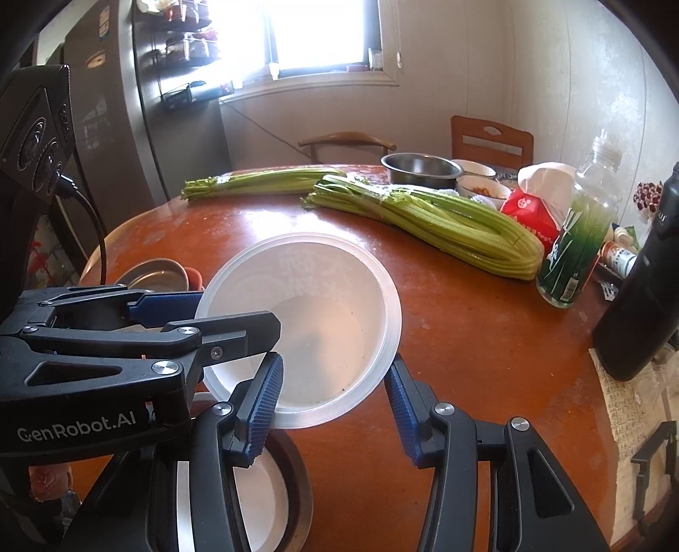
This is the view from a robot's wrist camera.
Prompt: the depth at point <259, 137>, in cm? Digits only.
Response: 119.5

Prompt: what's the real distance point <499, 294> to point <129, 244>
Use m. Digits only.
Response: 0.689

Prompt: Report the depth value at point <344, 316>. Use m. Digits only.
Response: 0.162

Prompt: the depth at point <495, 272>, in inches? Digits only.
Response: 11.7

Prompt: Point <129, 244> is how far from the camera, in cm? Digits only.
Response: 44.4

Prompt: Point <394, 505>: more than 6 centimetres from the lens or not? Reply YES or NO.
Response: YES.

